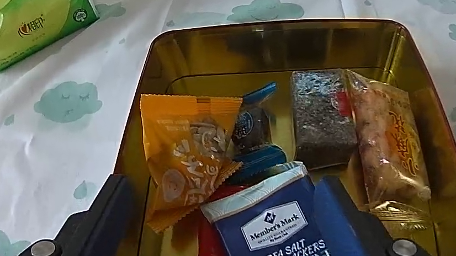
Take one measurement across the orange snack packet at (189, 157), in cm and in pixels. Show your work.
Actual size: about 6.3 cm
Endpoints: (188, 212), (191, 96)
Size in pixels = sqrt((191 - 188)^2 + (212 - 96)^2) = 116 px
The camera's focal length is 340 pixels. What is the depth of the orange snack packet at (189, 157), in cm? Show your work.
Distance from the camera = focal length * actual size / size in pixels = 340 * 6.3 / 116 = 18.5 cm
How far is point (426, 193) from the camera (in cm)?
16.2
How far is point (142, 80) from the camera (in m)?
0.20
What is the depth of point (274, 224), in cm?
15.1
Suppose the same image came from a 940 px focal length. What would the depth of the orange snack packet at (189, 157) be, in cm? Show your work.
Distance from the camera = focal length * actual size / size in pixels = 940 * 6.3 / 116 = 51.1 cm
